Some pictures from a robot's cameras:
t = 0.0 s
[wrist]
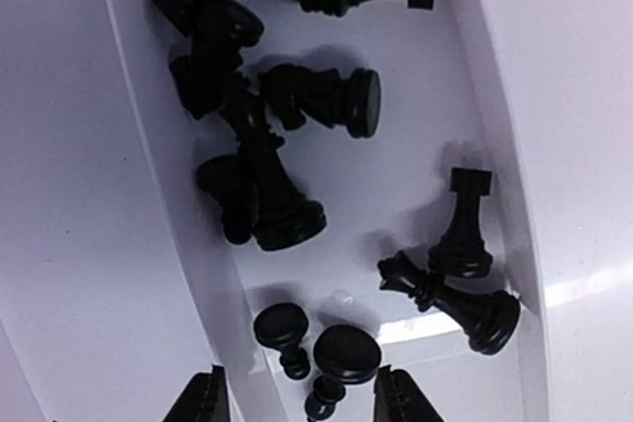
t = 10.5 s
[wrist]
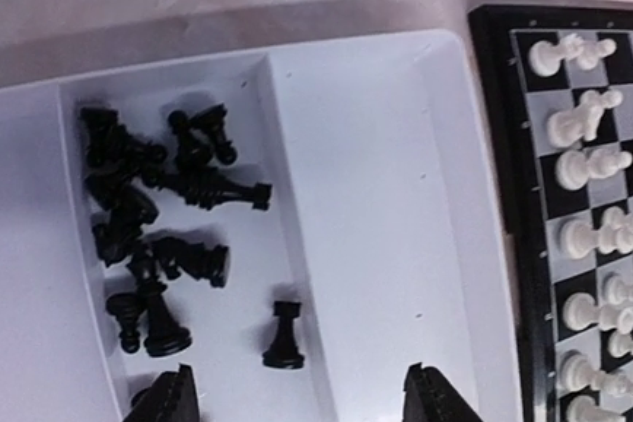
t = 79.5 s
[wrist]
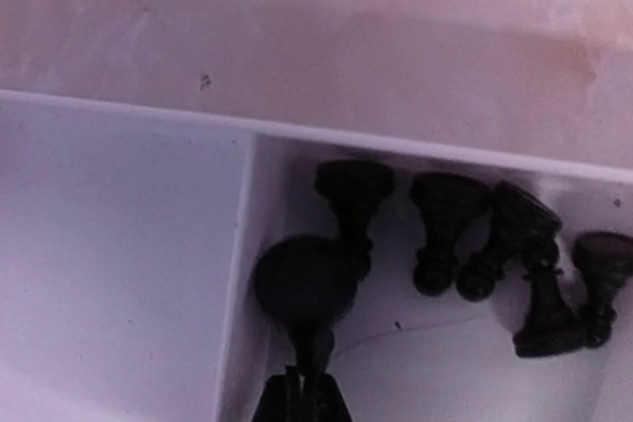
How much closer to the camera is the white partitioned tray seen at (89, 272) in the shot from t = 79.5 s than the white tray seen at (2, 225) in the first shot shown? 4.0 cm
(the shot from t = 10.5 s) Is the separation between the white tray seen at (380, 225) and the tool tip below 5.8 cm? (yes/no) No
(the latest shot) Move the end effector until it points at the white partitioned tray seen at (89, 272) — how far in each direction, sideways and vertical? Left 5.2 cm; up 0.4 cm
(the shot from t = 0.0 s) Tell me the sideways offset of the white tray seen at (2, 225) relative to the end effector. Left 10.3 cm
